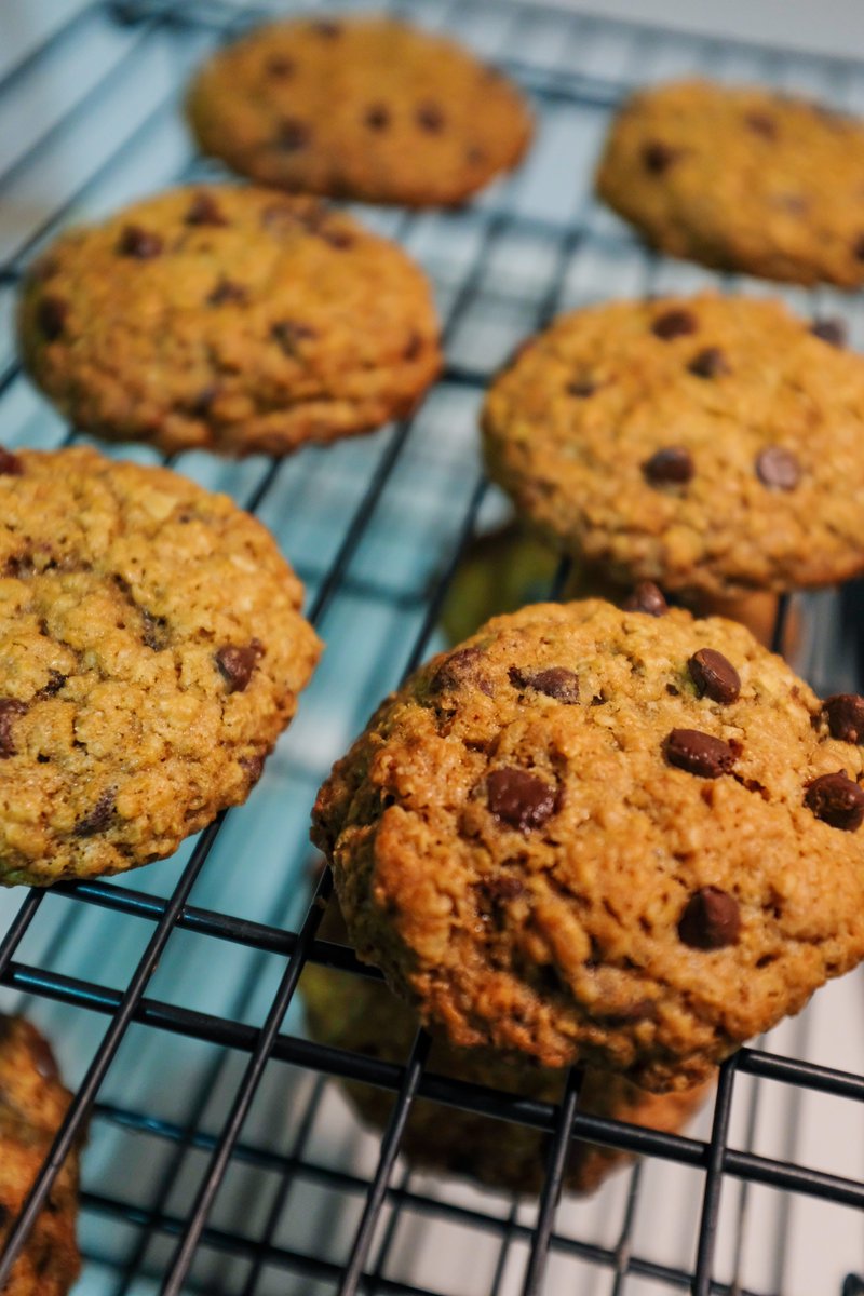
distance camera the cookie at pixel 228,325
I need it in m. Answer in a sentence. The cookie at pixel 228,325 appears at a camera distance of 0.304 m.
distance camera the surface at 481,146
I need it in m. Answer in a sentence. The surface at 481,146 appears at a camera distance of 0.369 m.
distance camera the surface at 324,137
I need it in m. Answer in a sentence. The surface at 324,137 appears at a camera distance of 0.362 m.
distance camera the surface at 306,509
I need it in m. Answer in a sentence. The surface at 306,509 appears at a camera distance of 0.382 m.
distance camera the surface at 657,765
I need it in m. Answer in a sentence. The surface at 657,765 appears at a camera distance of 0.243 m.
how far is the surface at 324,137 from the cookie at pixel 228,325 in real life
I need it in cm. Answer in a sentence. The segment joining the cookie at pixel 228,325 and the surface at 324,137 has a length of 7.8 cm.
